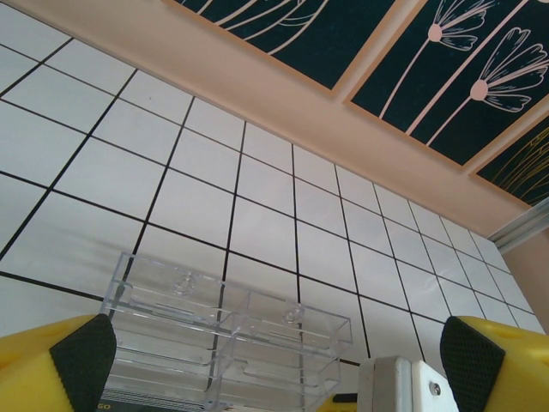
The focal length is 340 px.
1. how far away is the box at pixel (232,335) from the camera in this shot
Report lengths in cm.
34.2
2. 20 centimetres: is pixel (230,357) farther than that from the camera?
yes
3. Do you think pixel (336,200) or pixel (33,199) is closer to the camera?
pixel (33,199)
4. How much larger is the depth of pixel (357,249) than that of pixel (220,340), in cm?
20.8
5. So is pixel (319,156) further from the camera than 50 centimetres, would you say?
yes
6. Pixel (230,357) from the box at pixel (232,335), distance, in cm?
2.3
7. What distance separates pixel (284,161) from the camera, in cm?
59.9
